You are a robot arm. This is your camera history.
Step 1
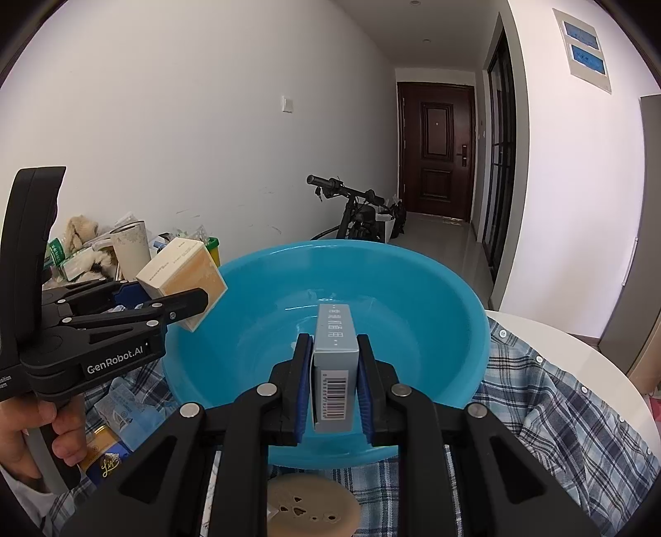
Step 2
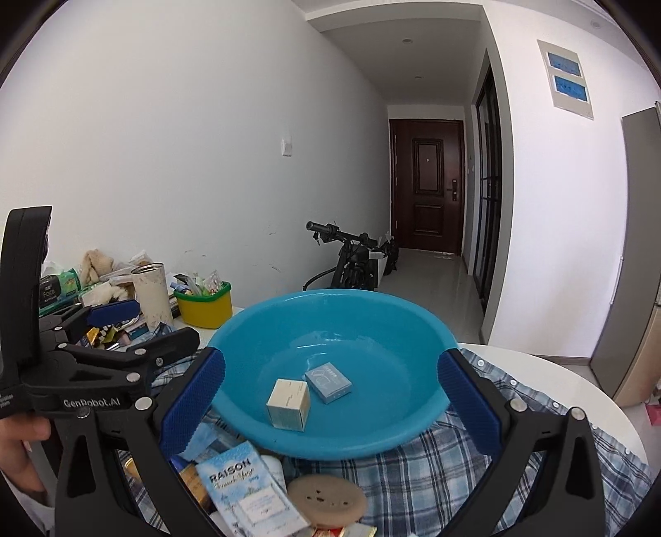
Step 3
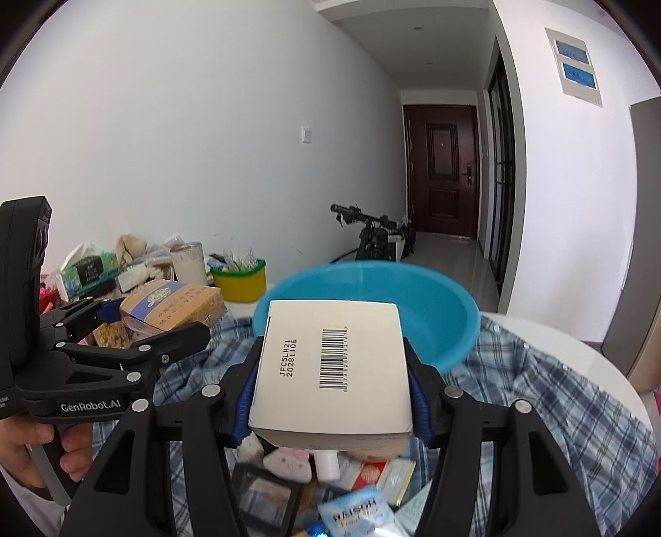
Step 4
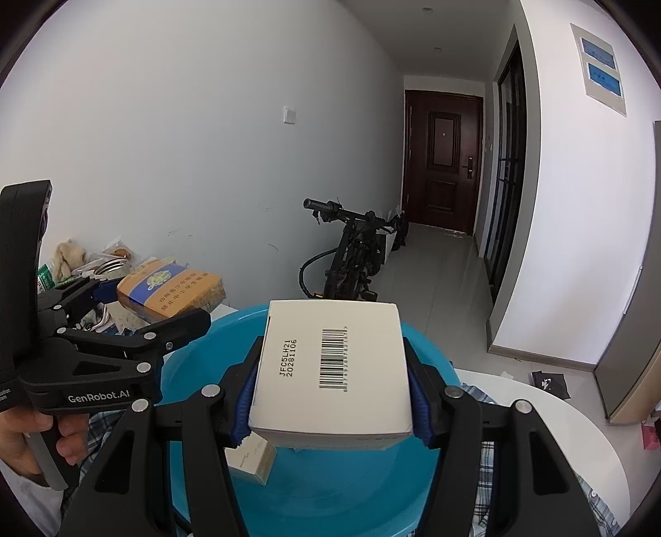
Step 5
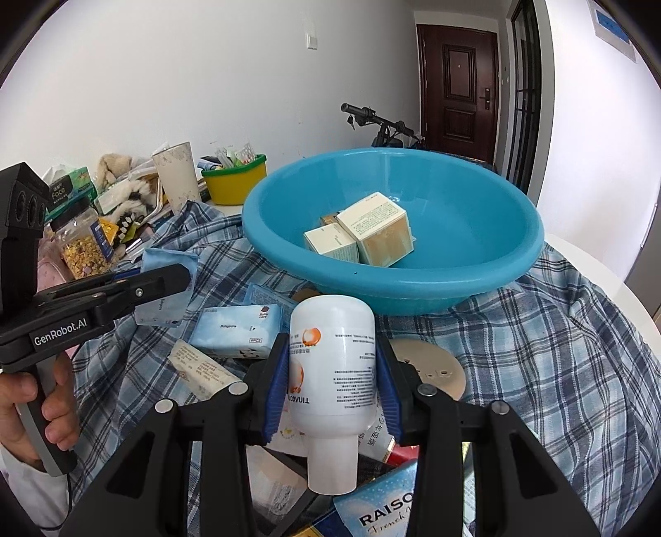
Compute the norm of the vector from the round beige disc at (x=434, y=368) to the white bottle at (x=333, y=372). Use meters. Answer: ~0.115 m
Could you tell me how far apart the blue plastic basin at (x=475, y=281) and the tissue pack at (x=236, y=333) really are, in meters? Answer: ~0.177 m
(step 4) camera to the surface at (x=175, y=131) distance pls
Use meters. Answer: ~0.620 m
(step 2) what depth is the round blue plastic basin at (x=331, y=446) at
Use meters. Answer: ~0.179 m
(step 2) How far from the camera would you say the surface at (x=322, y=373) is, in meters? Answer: ~0.375 m
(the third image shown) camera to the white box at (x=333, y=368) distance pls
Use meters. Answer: ~0.088 m
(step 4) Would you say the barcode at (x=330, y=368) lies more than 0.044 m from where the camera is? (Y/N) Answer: Y
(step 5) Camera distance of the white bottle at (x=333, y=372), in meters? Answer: ~0.091 m
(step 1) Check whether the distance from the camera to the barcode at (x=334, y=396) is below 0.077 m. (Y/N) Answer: N
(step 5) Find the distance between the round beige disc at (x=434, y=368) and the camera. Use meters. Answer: ~0.170 m
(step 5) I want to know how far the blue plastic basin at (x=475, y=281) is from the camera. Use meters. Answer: ~0.146 m
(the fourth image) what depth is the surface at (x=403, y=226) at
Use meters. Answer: ~2.940 m
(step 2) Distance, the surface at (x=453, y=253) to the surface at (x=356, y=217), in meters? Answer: ~2.200 m
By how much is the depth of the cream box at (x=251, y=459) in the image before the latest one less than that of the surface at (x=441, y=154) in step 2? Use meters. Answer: 3.155 m
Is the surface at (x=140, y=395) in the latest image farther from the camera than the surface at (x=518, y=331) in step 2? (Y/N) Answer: N
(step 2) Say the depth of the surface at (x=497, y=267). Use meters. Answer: ~1.391 m
